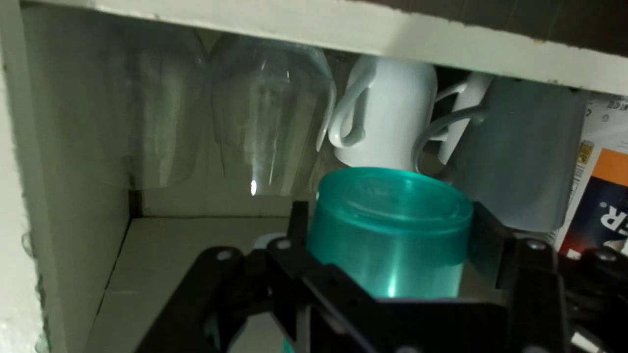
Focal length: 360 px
How far off is point x=146, y=126 from whoever took this picture in mm?
243
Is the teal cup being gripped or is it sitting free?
It is being gripped between black gripper fingers.
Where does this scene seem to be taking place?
inside a cupboard with shelves
Straight-line distance, point x=221, y=130 to the blue cup near x=388, y=255 in mm?
184
which is nearer, the blue cup near x=388, y=255 or point x=102, y=155
blue cup near x=388, y=255
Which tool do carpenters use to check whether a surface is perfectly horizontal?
a spirit level
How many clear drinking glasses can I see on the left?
two
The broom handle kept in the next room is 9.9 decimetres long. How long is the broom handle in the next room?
9.9 decimetres
Quick check: how far is point x=102, y=155 from point x=146, y=126 in mm?
34
